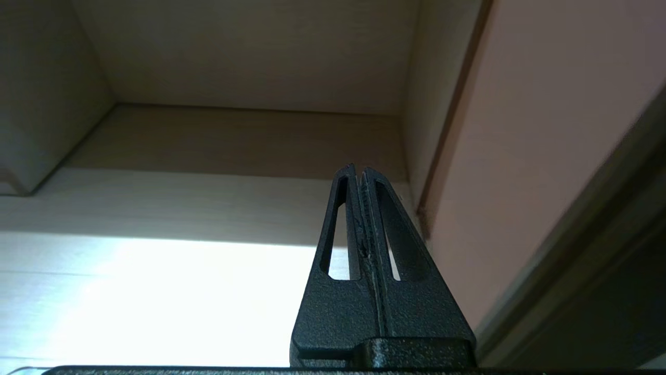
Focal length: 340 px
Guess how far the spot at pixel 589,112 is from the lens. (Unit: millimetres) 333mm.
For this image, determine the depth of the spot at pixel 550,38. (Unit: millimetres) The camera is 409mm from the spot at pixel 550,38.
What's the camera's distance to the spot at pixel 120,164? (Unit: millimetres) The depth is 1115mm.
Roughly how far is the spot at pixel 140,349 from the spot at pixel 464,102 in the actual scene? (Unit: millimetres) Just about 864mm.
